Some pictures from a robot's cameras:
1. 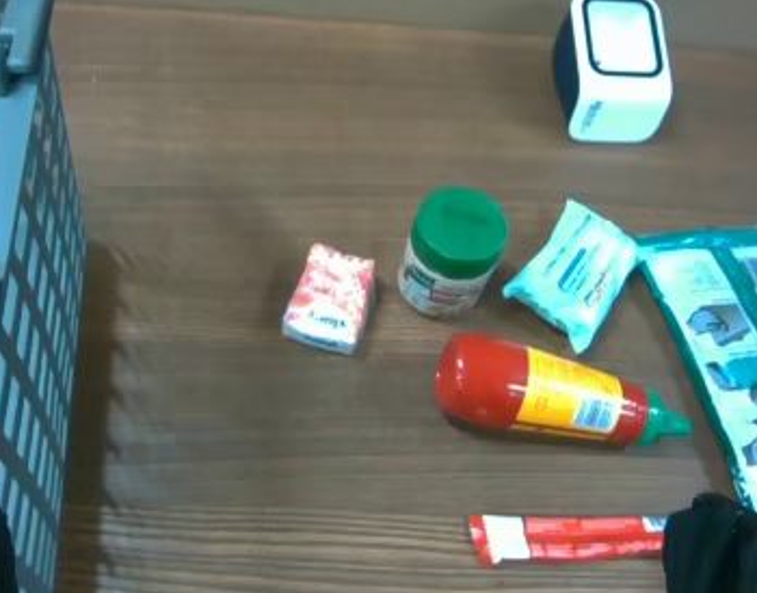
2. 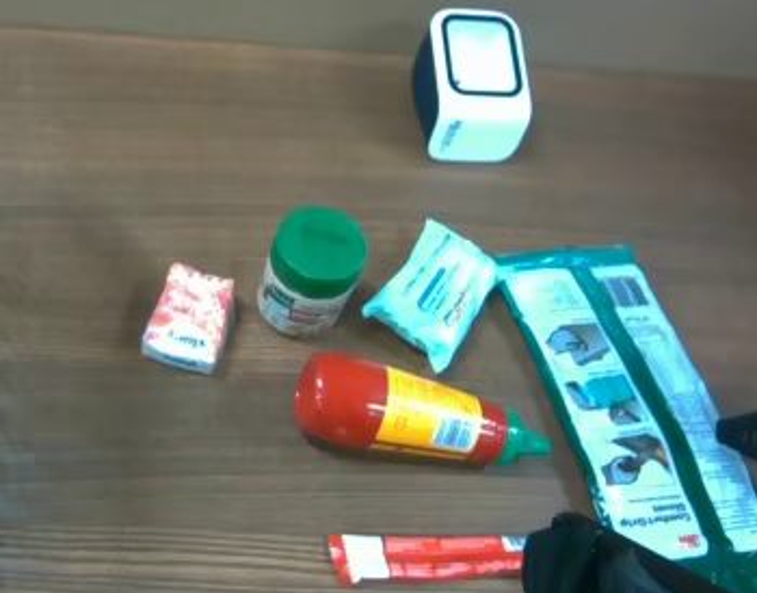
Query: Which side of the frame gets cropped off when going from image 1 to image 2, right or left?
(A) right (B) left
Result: B
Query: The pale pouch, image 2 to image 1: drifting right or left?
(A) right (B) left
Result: A
